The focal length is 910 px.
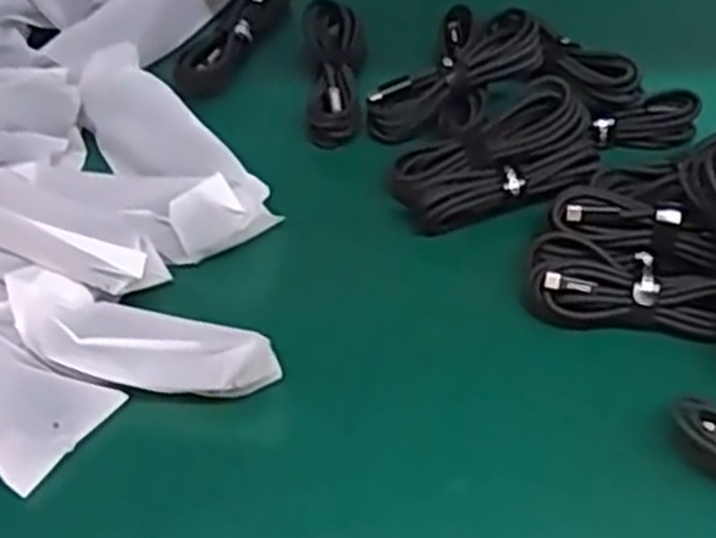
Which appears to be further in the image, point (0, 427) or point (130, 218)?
point (130, 218)

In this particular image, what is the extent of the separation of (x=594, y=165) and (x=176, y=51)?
0.277 meters

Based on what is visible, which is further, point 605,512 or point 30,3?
point 30,3

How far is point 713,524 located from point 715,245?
136 millimetres

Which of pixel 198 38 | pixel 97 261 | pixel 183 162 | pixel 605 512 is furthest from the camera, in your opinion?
pixel 198 38

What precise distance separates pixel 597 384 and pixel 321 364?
0.138 meters

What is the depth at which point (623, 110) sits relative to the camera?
1.710ft

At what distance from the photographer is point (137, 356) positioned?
423 mm

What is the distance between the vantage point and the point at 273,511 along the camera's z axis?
418 mm

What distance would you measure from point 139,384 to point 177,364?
0.071ft

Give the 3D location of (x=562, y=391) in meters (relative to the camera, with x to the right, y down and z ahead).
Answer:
(0.099, 0.059, 0.437)

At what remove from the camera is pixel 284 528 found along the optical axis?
41.2 centimetres

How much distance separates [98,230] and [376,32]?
0.779ft

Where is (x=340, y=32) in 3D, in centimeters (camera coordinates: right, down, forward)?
(-1.1, -15.1, 58.8)

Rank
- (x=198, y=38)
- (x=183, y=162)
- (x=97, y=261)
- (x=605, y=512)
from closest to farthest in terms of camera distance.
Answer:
(x=605, y=512) → (x=97, y=261) → (x=183, y=162) → (x=198, y=38)

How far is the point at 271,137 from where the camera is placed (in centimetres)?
56.6

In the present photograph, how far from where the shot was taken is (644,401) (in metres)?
0.426

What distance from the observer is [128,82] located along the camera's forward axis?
0.544 meters

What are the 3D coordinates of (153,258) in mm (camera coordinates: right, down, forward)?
(-109, -5, 487)

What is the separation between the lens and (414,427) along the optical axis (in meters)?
0.438

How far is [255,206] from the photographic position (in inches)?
19.13

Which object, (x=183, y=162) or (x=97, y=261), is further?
(x=183, y=162)

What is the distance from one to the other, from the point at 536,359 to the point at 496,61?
18.3cm
